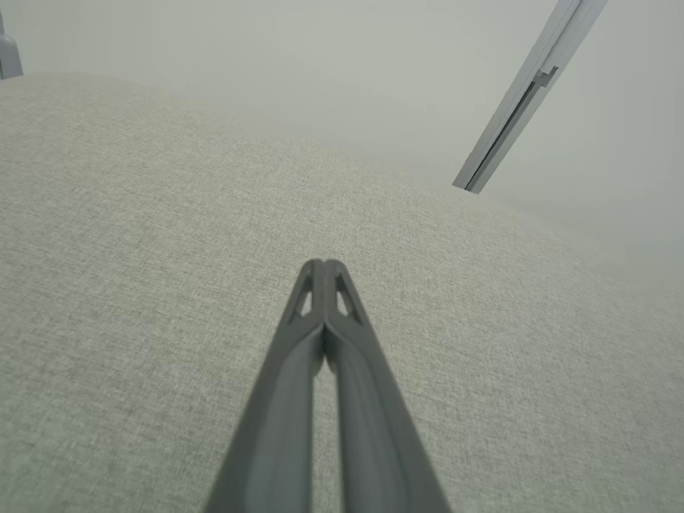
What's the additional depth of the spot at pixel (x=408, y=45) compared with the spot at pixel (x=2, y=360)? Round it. Roughly 45 cm
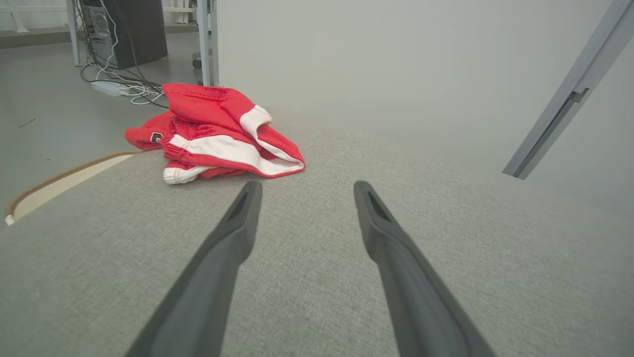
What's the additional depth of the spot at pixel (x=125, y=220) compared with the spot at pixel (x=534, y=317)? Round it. Roughly 3 cm
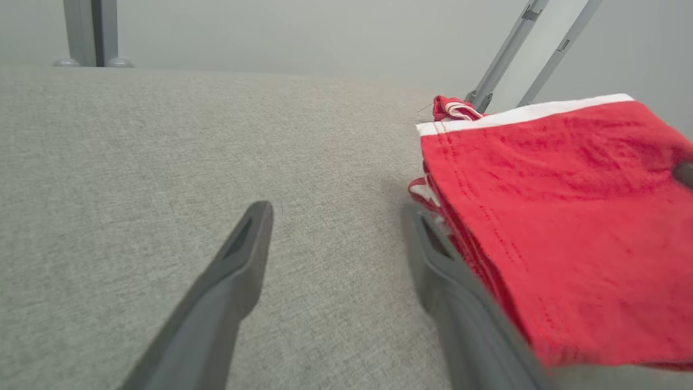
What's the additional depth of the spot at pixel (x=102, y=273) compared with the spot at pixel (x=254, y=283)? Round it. Roughly 5 cm
